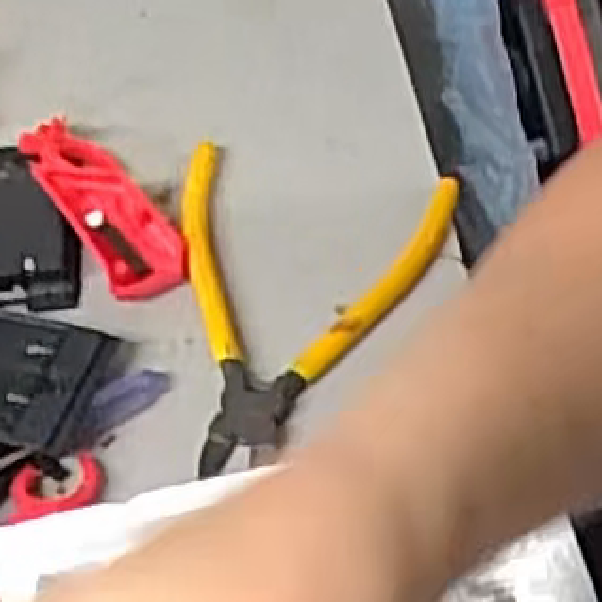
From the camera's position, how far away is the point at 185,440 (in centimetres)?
47.3

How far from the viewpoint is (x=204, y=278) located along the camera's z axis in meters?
0.50

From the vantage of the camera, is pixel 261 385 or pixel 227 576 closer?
pixel 227 576

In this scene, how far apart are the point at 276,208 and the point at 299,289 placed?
0.142 feet

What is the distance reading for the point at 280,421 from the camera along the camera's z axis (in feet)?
1.55

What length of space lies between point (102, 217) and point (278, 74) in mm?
107

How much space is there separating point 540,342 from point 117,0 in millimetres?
382

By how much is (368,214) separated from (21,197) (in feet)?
0.45

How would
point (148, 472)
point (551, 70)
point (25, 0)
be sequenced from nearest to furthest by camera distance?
point (148, 472)
point (25, 0)
point (551, 70)

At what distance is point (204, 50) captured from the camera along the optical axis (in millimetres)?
588

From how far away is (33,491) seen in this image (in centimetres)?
46.4

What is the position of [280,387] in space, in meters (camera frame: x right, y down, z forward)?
(-0.007, 0.032, 0.475)

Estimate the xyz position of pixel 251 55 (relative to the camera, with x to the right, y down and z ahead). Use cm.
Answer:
(-2.1, -10.8, 58.4)

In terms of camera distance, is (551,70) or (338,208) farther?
(551,70)

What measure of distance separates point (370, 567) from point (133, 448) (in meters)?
0.26

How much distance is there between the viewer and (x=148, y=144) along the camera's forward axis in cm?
55.6

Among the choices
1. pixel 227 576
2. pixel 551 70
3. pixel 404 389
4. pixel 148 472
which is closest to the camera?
pixel 227 576

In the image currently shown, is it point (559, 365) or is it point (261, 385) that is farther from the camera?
point (261, 385)

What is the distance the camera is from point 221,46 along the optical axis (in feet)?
1.93

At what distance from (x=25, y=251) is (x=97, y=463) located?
9.1 centimetres

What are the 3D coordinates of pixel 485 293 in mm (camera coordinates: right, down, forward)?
(42, -2, 293)

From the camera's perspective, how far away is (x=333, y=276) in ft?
1.66

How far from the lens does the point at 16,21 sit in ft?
1.98
